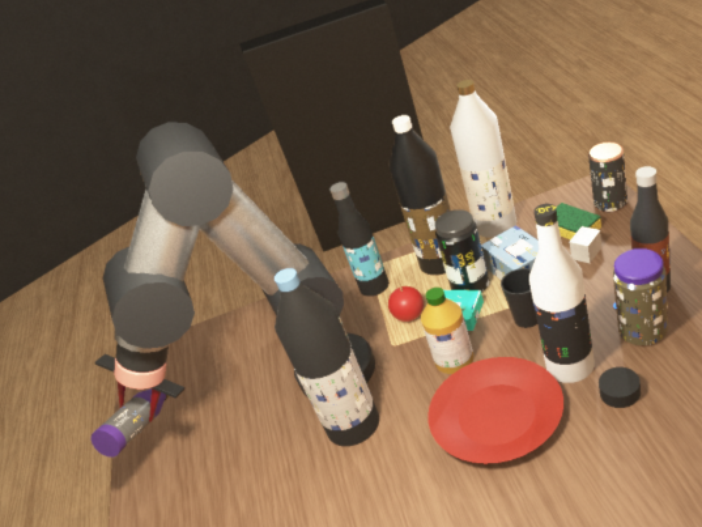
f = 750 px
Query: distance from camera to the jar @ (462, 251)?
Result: 1.285m.
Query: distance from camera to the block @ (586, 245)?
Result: 1.304m.
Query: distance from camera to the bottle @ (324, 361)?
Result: 1.056m.
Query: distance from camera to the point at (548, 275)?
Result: 1.014m.
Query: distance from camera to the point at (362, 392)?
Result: 1.127m.
